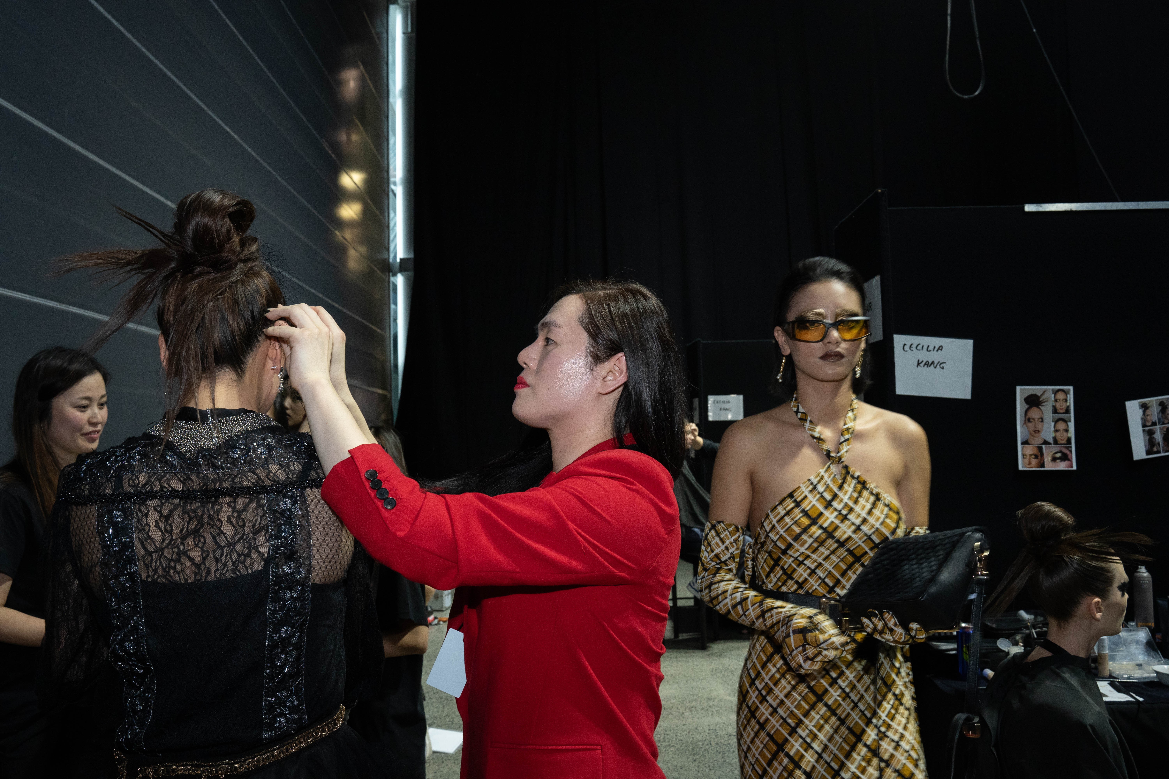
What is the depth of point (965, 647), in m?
2.240
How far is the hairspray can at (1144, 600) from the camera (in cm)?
259.2
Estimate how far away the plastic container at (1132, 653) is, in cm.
249.8
